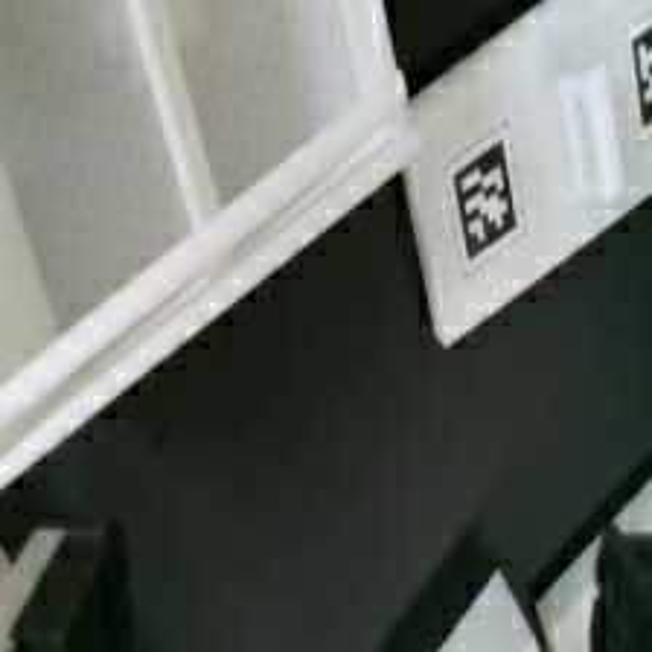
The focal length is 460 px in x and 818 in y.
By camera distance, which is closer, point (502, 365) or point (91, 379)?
point (91, 379)

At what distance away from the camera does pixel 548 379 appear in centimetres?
19.8

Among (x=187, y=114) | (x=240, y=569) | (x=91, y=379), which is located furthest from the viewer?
(x=240, y=569)

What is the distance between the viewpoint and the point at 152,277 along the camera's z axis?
4.85 inches

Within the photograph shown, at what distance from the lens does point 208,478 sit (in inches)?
7.22

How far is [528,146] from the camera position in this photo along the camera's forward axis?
0.566 ft

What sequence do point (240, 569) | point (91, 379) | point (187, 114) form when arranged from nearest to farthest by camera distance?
point (91, 379)
point (187, 114)
point (240, 569)

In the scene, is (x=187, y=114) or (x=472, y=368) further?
(x=472, y=368)

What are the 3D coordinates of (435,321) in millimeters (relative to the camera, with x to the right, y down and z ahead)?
(41, 0, 179)

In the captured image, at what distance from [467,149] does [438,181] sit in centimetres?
1.3

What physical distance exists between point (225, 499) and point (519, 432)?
12.5 centimetres

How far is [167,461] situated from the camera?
0.593 feet

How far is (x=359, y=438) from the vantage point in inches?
7.46

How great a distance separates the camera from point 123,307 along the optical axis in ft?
0.40

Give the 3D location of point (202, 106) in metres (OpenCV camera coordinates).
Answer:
(-0.046, -0.044, 0.166)

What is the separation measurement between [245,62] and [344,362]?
7.4 cm

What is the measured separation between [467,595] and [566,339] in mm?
76

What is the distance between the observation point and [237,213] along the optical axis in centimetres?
12.4

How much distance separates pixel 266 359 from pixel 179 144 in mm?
67

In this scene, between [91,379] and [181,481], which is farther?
[181,481]

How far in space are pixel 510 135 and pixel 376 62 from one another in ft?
0.23

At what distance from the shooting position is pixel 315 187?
4.95 inches

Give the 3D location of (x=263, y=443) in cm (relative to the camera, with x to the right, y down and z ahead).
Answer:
(-2.7, 2.8, 18.5)
